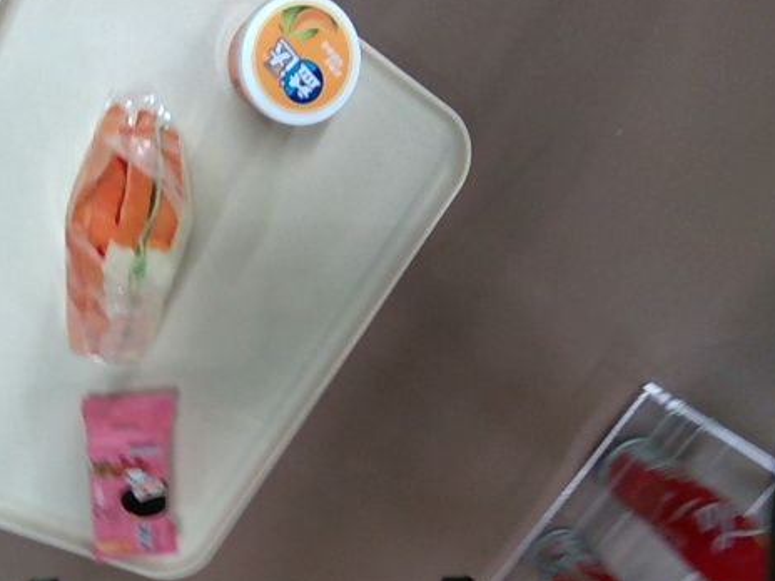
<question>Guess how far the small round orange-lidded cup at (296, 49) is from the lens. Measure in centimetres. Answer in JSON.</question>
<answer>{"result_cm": 27.9}</answer>
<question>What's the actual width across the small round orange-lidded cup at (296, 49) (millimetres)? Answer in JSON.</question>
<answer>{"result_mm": 56}</answer>
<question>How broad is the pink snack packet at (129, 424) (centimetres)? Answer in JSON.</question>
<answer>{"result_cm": 4.9}</answer>
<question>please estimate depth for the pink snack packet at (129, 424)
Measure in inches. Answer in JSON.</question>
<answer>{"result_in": 15.8}</answer>
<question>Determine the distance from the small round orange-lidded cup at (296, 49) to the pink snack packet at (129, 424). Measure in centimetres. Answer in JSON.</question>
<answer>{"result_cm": 23.8}</answer>
